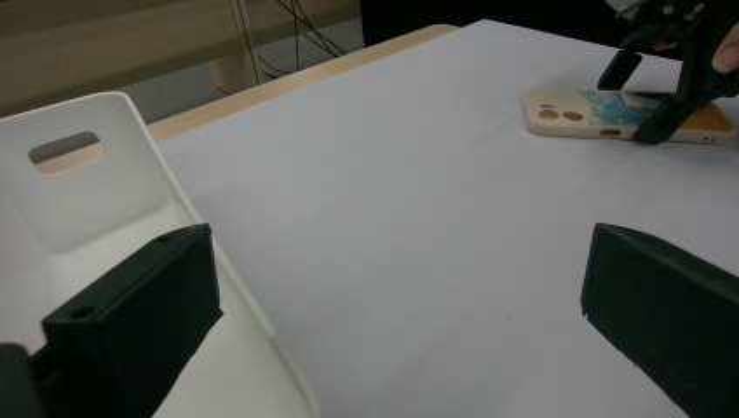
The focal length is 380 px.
In the real scene, the spot at (147, 232) and the spot at (546, 397) are separated by 283 mm, point to point.
The image puts the spot at (101, 255) at a depth of 270 mm.
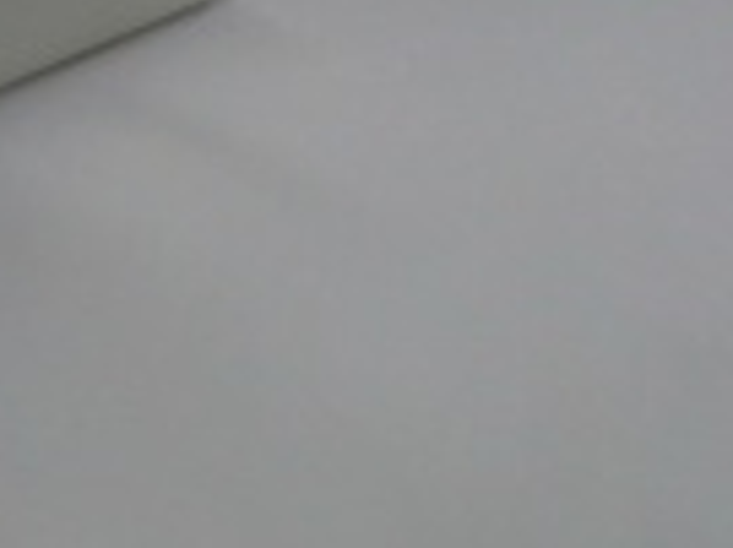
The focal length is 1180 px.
In the real scene, the spot at (431, 496) and the spot at (529, 89) are separated by 180 mm, point to point.
The image puts the spot at (431, 322) at a depth of 295 mm.
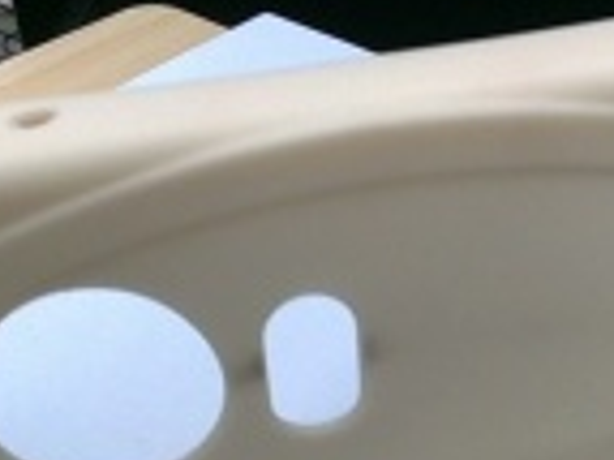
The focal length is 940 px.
In the real scene, the spot at (289, 337) and the spot at (611, 221) are separated by 273 mm, point to point.
The image puts the spot at (577, 389) at a depth of 71 mm.
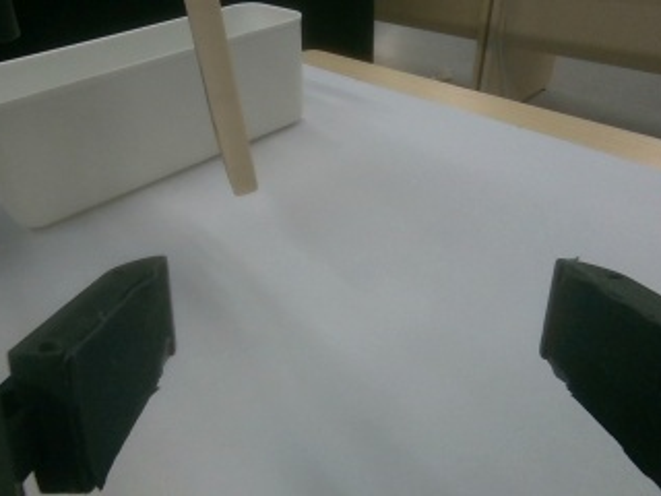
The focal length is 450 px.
In the real scene, the spot at (178, 435) and the spot at (372, 356) are separated by 99 mm, point to point.
The image puts the spot at (294, 178) at a depth of 361 mm.
